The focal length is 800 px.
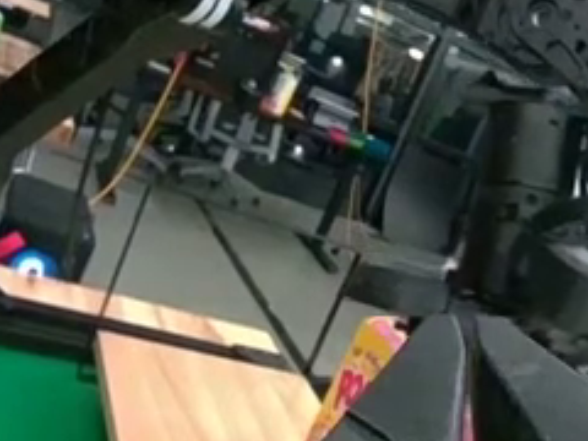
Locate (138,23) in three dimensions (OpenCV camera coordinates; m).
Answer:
(-0.103, -0.134, 0.559)

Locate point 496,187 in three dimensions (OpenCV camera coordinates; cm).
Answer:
(11.5, -1.9, 44.2)

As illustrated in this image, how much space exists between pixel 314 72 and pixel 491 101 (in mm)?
4021

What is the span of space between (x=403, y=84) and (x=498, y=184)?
432.5 centimetres

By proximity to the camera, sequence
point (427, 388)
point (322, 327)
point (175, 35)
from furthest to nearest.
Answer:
point (322, 327), point (175, 35), point (427, 388)

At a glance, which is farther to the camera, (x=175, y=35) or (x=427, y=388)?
(x=175, y=35)

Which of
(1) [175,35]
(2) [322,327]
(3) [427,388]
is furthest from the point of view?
(2) [322,327]

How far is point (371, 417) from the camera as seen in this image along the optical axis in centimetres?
7.5

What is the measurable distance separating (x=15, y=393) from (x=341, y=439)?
2.029 feet

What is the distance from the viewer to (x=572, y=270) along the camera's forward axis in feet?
1.312

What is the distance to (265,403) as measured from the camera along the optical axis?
2.215 feet

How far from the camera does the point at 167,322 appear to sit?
0.835 meters

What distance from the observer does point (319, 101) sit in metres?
4.447

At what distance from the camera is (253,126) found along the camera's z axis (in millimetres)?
4380

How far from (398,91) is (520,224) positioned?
432.2cm

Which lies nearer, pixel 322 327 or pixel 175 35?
pixel 175 35

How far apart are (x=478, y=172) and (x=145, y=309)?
19.46 inches

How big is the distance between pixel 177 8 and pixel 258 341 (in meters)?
0.428

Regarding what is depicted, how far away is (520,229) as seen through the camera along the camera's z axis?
17.09 inches

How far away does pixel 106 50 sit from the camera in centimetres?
57.8

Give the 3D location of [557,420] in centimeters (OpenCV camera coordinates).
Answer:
(2.5, 1.9, 7.2)

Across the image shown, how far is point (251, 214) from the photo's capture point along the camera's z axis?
4.575 m
